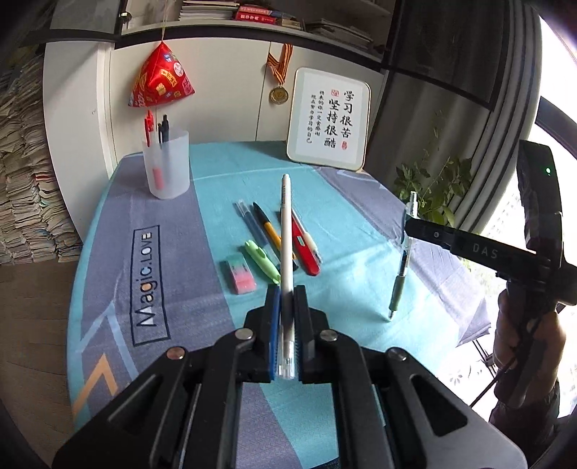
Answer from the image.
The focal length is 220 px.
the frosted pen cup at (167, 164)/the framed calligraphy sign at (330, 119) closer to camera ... The frosted pen cup
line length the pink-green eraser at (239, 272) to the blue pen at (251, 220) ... 10 cm
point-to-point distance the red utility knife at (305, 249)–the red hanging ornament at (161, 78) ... 53 cm
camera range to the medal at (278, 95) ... 65 cm
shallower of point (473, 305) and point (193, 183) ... Point (473, 305)
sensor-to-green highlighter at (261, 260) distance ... 24 cm
